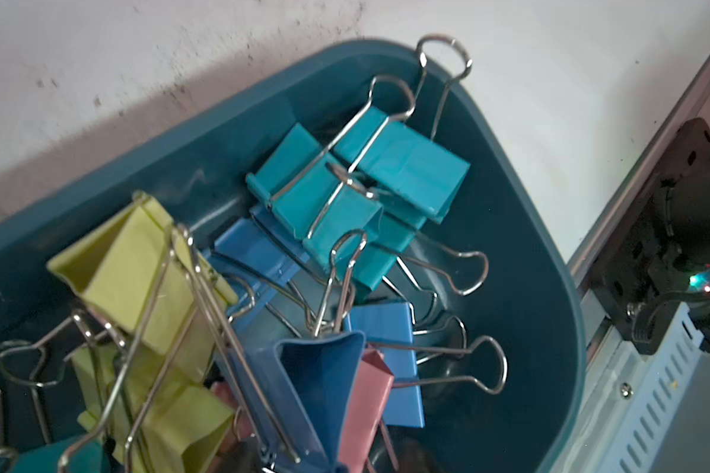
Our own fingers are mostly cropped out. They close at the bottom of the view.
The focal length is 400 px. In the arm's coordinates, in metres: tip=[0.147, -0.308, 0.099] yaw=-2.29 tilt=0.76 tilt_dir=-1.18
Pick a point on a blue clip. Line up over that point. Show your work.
Blue clip: pixel (379, 320)
Spot straight below the gripper: (249, 405)
Gap right in the image ≈ 0.053 m
Gap up in the image ≈ 0.033 m
Image right, in the arm's axes = (cos(yaw), sin(yaw)) = (cos(-2.29), sin(-2.29)) = (-0.659, -0.752)
Image up, in the arm's axes = (-sin(yaw), cos(yaw)) = (0.752, -0.659)
Move = gap right × image right + gap up × image up = 0.053 × (-0.659, -0.752) + 0.033 × (0.752, -0.659) = (-0.010, -0.062) m
Goal = tip + move = (0.147, -0.308) + (-0.010, -0.062) = (0.137, -0.370) m
Distance to move = √((-0.010)² + (-0.062)²) = 0.063 m
Lined up already (within 0.02 m)? 0.063 ≥ 0.02, so no
